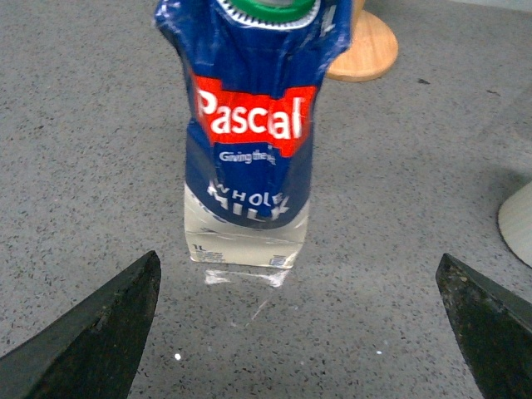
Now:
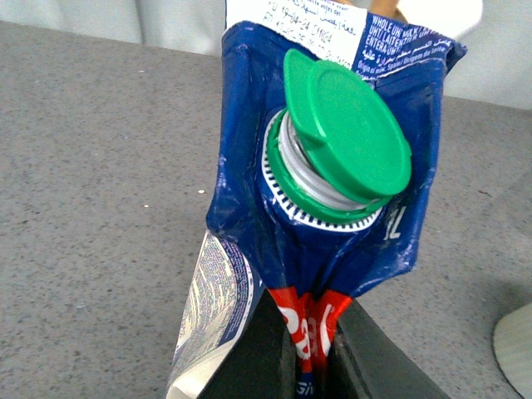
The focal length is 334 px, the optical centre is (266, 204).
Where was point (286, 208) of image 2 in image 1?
moved
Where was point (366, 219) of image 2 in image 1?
moved
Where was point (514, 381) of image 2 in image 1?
[516, 249]
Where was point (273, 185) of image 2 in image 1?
moved
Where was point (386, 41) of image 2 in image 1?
out of view
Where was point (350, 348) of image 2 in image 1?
on the gripper
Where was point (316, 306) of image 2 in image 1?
on the gripper
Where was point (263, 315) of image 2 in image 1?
on the gripper
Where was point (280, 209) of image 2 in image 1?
moved
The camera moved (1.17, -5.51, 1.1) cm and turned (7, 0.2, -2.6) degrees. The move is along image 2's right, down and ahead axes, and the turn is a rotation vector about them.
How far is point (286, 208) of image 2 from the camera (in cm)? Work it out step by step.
Match in image 1: it moved, so can't triangulate
Depth by eye: about 6.7 cm
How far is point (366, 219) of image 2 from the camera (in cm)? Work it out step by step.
Match in image 1: it moved, so can't triangulate
Depth by eye: about 7.0 cm
